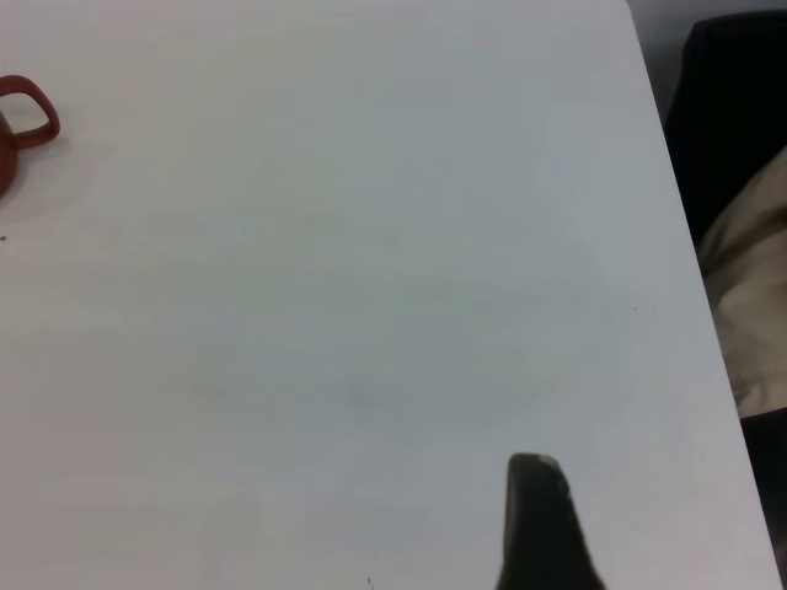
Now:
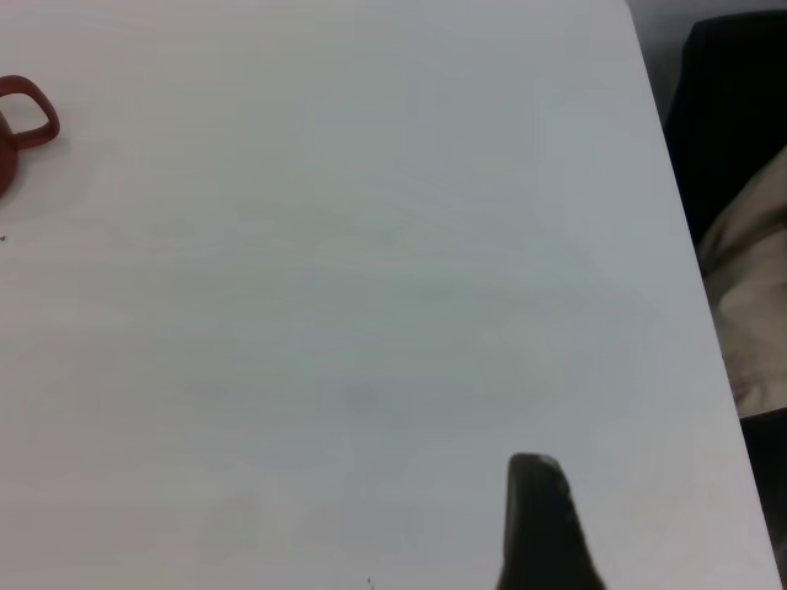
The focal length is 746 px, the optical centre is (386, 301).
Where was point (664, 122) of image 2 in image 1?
[664, 122]
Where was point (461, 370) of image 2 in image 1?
[461, 369]
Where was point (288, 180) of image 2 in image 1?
[288, 179]
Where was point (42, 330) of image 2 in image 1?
[42, 329]
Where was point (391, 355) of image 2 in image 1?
[391, 355]
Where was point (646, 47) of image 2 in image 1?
[646, 48]
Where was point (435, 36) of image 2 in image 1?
[435, 36]
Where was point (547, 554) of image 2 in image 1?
on the gripper
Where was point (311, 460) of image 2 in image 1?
[311, 459]
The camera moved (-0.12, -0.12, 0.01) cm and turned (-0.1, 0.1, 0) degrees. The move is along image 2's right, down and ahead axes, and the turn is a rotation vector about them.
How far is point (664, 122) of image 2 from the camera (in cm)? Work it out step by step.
Same point in image 1: (664, 122)
Lens distortion: small
Corrected for the turn = (664, 122) rotated by (0.1, -0.1, 0) degrees = (663, 121)
Parallax in x = 663 − 664 = -1 px, too small to triangulate
Depth ≈ 79.9 cm
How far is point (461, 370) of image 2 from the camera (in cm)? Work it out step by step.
Same point in image 1: (461, 369)
Lens distortion: small
Corrected for the turn = (461, 369) rotated by (0.1, -0.1, 0) degrees = (460, 368)
Parallax in y = 368 − 370 = -2 px, too small to triangulate
Depth ≈ 49.0 cm
